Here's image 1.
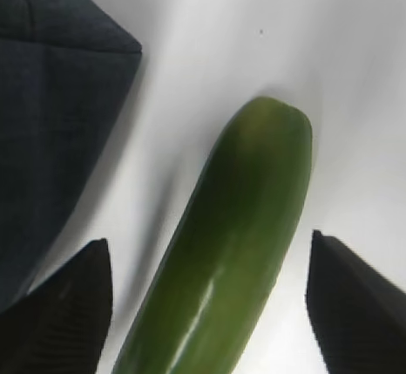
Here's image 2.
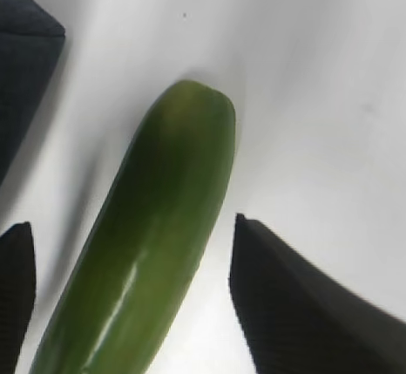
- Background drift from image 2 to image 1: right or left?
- right
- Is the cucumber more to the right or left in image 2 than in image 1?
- left
